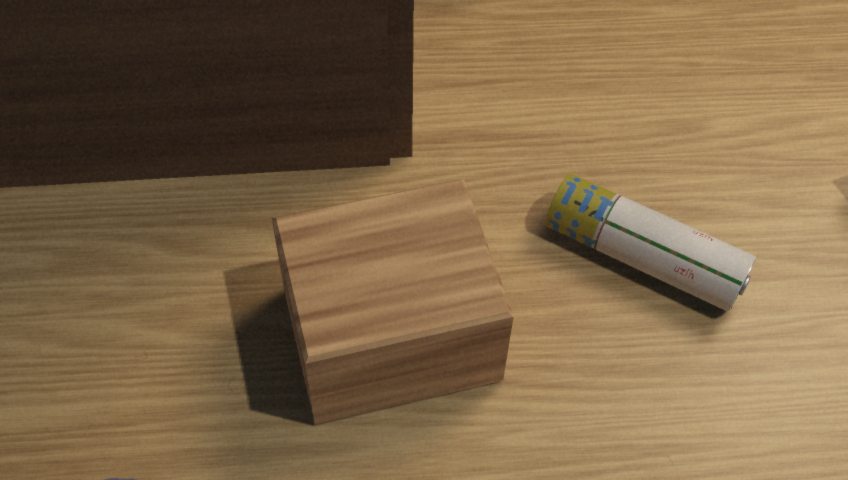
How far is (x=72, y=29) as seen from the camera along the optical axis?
340mm

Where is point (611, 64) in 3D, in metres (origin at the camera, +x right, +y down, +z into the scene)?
(0.076, -0.071, 0.441)

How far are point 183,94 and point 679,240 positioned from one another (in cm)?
17.5

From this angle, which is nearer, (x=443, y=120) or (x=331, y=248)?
(x=331, y=248)

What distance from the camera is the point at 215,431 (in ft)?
1.14

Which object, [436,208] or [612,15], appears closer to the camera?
[436,208]

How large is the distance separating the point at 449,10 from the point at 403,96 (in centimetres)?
8.8

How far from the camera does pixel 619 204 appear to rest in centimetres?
37.5

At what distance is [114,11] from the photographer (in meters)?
0.34

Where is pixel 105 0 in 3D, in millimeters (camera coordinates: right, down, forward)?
(-97, -73, 331)

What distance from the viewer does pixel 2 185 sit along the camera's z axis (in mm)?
400

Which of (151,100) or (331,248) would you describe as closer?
(331,248)

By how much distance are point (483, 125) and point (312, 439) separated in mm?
144

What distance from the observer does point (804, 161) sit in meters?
0.41

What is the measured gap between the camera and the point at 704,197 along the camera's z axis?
1.324 ft

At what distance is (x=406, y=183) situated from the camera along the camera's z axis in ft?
1.33

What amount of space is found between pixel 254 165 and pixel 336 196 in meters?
0.03
